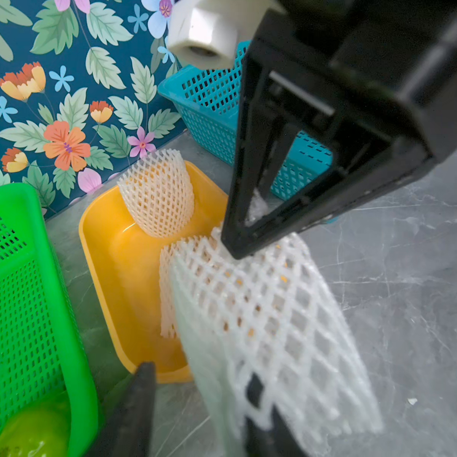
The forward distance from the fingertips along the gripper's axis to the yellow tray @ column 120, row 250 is 243mm.
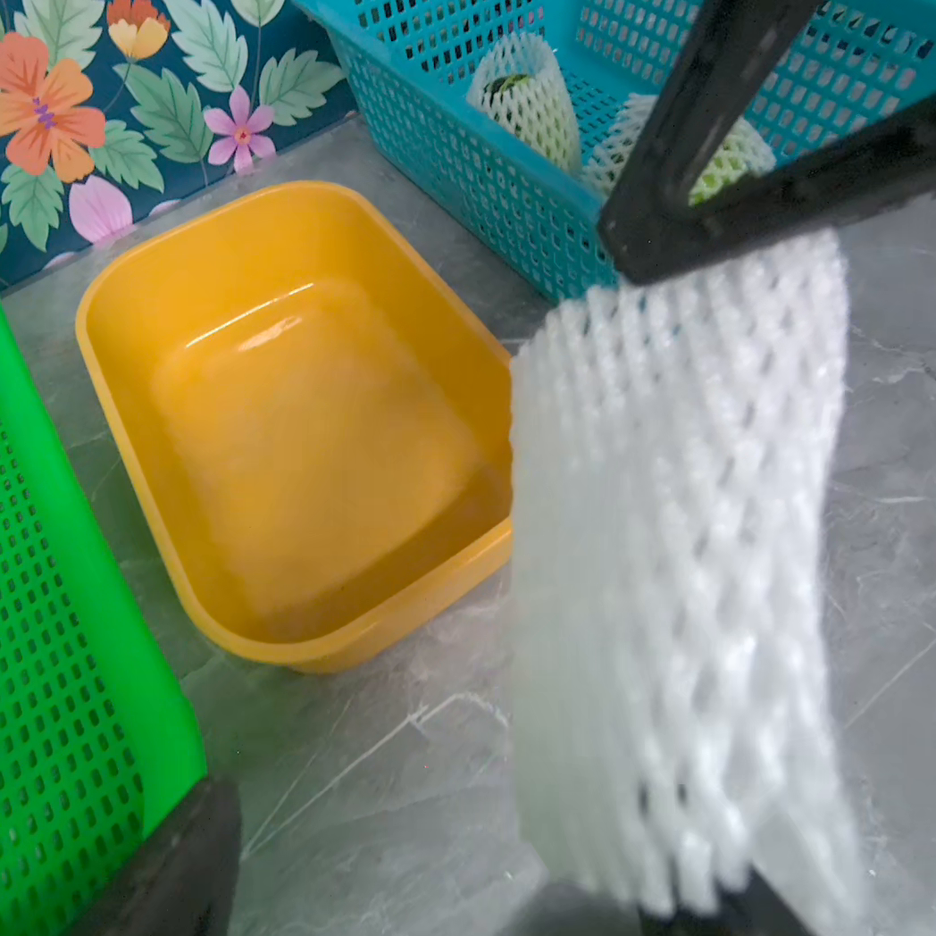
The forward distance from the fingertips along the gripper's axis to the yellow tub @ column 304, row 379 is 273mm.
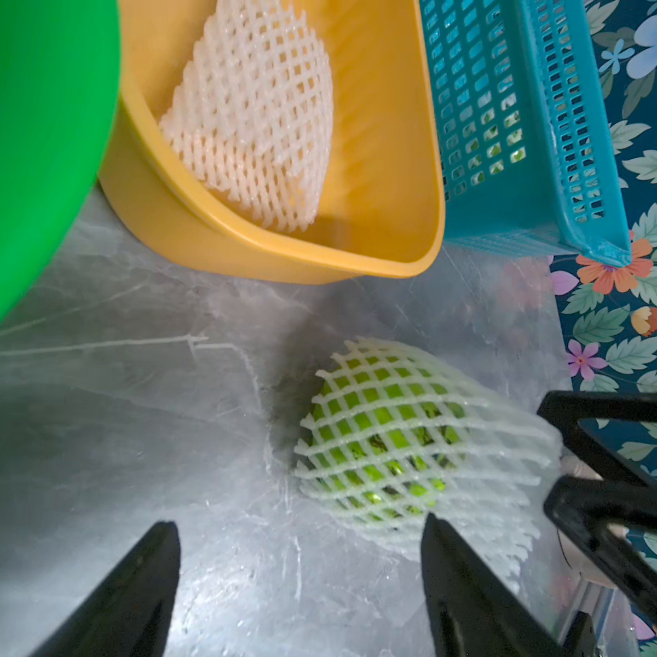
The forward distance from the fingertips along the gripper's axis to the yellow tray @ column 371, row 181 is 160mm.
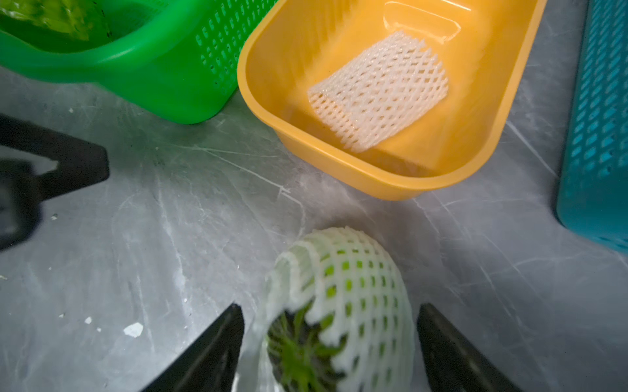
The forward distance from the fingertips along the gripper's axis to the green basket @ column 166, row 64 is 94mm.
